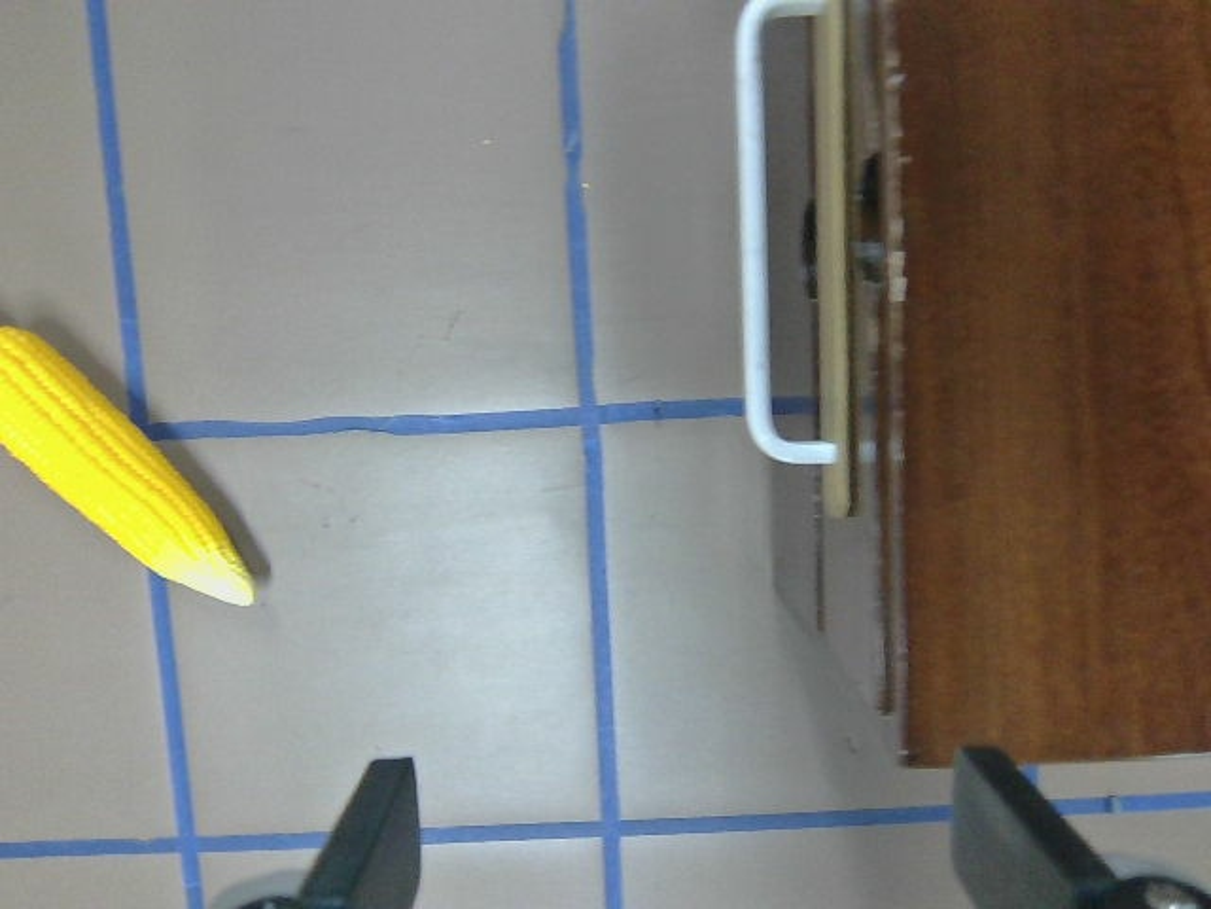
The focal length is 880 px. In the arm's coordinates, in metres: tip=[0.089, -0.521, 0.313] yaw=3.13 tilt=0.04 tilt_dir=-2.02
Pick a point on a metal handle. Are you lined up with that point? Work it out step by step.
Metal handle: pixel (829, 449)
Going straight down, the gripper lands at: (628, 517)
Error right in the picture ≈ 0.069 m
Error up in the picture ≈ 0.047 m
Picture right, in the arm's axes = (cos(yaw), sin(yaw)) = (cos(3.13), sin(3.13)) = (-1.000, 0.012)
Picture up, in the arm's axes = (-sin(yaw), cos(yaw)) = (-0.012, -1.000)
Move = error right * picture right + error up * picture up = 0.069 * (-1.000, 0.012) + 0.047 * (-0.012, -1.000) = (-0.070, -0.046) m
New position = tip + move = (0.089, -0.521) + (-0.070, -0.046) = (0.019, -0.567) m
Length of the move = sqrt((-0.070)^2 + (-0.046)^2) = 0.084 m
Lined up (within 0.02 m)? 0.084 >= 0.02, so no
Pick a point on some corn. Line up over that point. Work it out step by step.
Corn: pixel (61, 427)
Going straight down, the gripper lands at: (628, 517)
Error right in the picture ≈ -0.281 m
Error up in the picture ≈ 0.057 m
Picture right, in the arm's axes = (cos(yaw), sin(yaw)) = (cos(3.13), sin(3.13)) = (-1.000, 0.012)
Picture up, in the arm's axes = (-sin(yaw), cos(yaw)) = (-0.012, -1.000)
Move = error right * picture right + error up * picture up = -0.281 * (-1.000, 0.012) + 0.057 * (-0.012, -1.000) = (0.280, -0.060) m
New position = tip + move = (0.089, -0.521) + (0.280, -0.060) = (0.369, -0.581) m
Length of the move = sqrt(0.280^2 + (-0.060)^2) = 0.286 m
Lined up already (within 0.02 m)? 0.286 >= 0.02, so no
